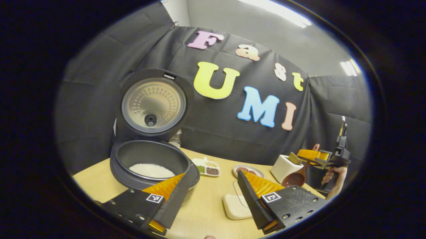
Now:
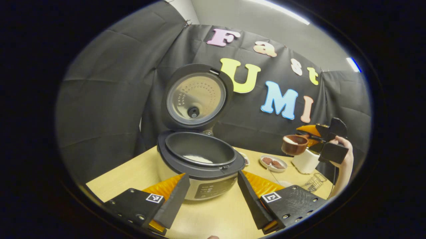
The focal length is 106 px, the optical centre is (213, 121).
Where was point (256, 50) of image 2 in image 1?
[238, 53]
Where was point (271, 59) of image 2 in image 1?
[253, 63]
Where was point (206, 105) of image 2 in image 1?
[164, 113]
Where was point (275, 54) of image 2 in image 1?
[257, 58]
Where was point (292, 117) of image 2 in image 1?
[272, 125]
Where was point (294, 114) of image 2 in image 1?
[274, 121]
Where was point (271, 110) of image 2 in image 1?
[248, 117]
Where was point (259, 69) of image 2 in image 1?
[238, 73]
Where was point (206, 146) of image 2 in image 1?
[166, 157]
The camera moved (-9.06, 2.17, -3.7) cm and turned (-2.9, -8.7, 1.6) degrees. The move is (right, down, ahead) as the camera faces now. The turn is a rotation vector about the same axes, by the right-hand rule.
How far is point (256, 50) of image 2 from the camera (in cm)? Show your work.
Same point in image 1: (238, 53)
Lens distortion: too large to triangulate
Depth by eye ~ 72.3 cm
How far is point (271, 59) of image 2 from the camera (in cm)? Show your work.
Same point in image 1: (253, 63)
Lens distortion: too large to triangulate
Depth by eye ~ 71.2 cm
